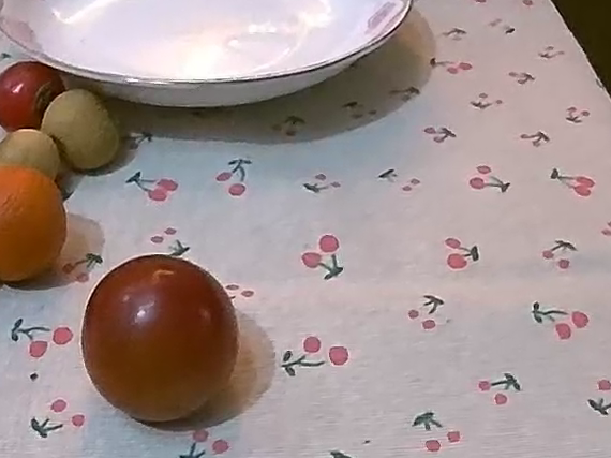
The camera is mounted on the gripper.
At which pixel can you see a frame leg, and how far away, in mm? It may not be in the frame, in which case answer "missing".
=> missing
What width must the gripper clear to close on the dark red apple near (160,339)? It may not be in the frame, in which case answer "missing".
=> That'd be about 40 millimetres.
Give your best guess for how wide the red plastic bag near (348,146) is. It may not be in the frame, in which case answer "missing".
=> missing
